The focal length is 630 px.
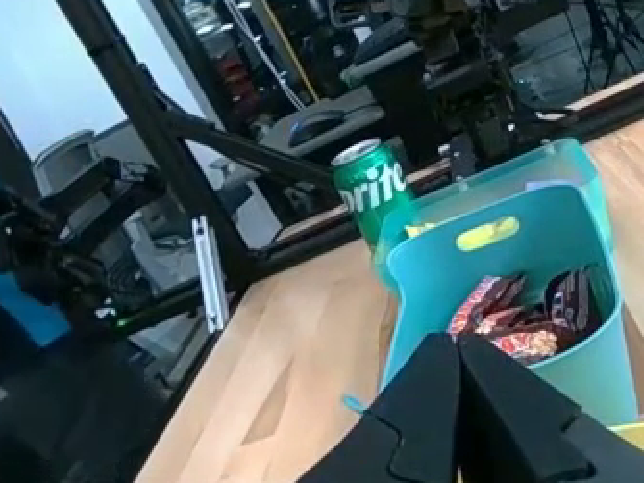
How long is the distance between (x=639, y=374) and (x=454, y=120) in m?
0.44

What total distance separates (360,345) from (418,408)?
46.3 cm

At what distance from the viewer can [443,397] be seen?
7.7 cm

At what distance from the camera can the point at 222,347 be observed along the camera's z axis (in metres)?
0.69

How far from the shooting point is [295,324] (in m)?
0.65

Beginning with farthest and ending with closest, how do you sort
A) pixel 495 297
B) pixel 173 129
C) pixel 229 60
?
pixel 229 60
pixel 173 129
pixel 495 297

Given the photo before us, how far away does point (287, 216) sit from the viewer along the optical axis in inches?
40.21

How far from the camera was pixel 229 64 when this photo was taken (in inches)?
151.03

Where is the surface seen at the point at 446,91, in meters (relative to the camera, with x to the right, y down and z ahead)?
(0.140, -0.167, 0.685)

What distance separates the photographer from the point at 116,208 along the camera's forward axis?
0.93m

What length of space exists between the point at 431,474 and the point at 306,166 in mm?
716

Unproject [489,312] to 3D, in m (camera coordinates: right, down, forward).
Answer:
(0.114, 0.048, 0.413)

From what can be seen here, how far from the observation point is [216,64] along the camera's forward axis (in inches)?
151.18

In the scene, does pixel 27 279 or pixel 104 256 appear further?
pixel 104 256

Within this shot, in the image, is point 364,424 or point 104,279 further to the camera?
point 104,279

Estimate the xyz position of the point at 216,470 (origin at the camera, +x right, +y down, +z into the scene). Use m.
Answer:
(-0.077, 0.170, 0.472)

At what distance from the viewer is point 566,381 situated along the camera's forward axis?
256 mm

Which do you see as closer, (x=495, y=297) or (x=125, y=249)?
(x=495, y=297)

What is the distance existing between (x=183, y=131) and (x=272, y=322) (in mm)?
259

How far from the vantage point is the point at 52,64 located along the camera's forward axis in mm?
2748

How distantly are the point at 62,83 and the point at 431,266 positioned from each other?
2654 mm

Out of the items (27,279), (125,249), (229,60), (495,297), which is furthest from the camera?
(229,60)

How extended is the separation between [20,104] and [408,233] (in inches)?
96.39
